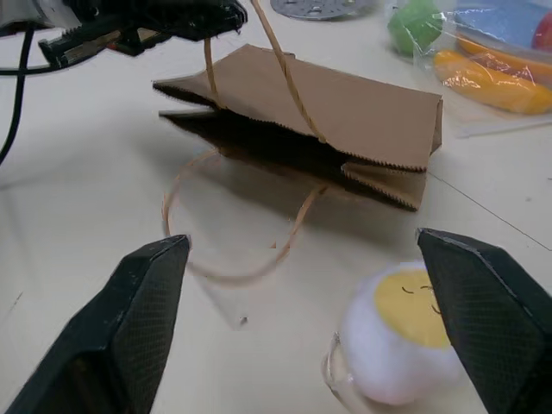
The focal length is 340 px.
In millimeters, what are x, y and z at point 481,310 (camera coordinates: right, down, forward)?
(44, 22, 71)

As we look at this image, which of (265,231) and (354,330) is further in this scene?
(265,231)

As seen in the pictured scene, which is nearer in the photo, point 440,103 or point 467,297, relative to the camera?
point 467,297

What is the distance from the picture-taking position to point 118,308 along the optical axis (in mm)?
61

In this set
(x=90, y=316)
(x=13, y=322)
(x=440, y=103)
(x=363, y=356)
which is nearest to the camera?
(x=90, y=316)

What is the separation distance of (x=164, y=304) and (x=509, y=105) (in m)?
0.470

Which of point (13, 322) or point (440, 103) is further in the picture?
point (440, 103)

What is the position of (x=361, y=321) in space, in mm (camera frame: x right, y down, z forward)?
(43, 54, 160)

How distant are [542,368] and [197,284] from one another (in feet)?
0.700

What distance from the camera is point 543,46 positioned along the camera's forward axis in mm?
402

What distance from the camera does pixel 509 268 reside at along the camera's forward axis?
6.9cm

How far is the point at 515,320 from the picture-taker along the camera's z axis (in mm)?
62

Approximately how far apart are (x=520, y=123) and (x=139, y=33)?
0.414 metres

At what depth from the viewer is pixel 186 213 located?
0.287 m

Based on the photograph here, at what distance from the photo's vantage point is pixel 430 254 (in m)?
0.096

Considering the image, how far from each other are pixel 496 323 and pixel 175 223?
24.7 cm

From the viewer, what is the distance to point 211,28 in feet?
0.655

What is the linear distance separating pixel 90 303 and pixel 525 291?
0.082 m

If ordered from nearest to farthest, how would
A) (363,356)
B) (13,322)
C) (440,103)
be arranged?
(363,356) < (13,322) < (440,103)

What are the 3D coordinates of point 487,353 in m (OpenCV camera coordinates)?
(0.045, 0.030, 0.070)

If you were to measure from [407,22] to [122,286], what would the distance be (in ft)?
1.724

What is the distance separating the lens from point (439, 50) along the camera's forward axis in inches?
17.89

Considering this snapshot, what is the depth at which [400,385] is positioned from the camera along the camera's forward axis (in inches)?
5.74
